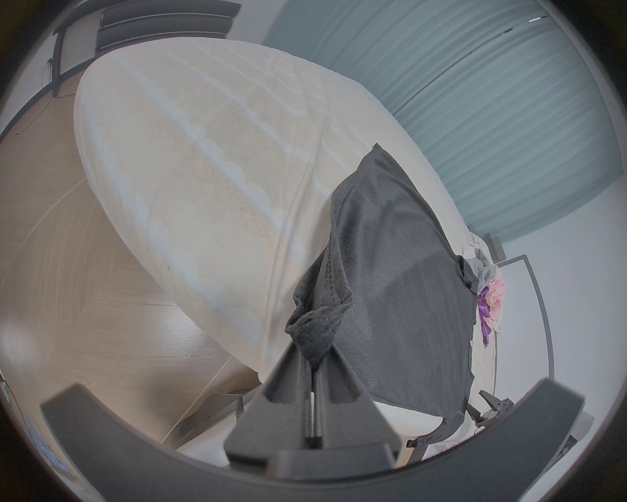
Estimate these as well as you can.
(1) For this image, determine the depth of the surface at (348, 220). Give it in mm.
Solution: about 172 mm
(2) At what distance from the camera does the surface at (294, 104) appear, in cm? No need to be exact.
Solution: about 21 cm
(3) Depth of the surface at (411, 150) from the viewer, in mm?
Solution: about 673 mm
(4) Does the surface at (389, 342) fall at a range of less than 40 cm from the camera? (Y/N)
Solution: Y
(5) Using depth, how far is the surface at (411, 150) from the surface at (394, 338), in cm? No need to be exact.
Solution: about 87 cm
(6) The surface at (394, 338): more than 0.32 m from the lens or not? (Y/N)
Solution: N
